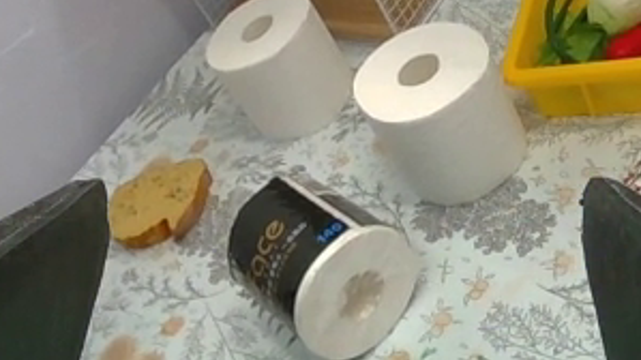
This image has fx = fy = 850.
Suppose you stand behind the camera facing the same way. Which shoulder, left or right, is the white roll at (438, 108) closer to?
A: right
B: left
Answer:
A
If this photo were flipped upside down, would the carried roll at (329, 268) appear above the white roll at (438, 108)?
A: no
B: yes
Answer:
B
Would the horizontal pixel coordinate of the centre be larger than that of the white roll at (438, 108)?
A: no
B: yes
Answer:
A
